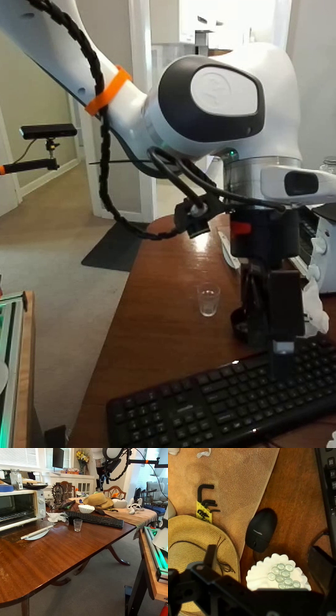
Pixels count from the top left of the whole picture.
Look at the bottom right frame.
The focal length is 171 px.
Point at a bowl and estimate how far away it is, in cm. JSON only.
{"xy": [258, 574], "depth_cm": 41.5}
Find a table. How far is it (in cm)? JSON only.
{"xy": [295, 506], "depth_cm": 35.2}
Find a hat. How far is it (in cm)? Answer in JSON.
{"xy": [183, 555], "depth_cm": 41.8}
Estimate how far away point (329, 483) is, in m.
0.294
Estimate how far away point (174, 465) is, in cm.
48.8
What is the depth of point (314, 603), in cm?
8.6
